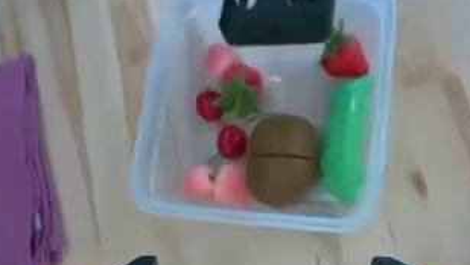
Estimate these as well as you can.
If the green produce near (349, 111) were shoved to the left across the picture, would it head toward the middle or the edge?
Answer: the middle
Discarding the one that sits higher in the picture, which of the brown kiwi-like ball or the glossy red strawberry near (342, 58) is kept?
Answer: the brown kiwi-like ball
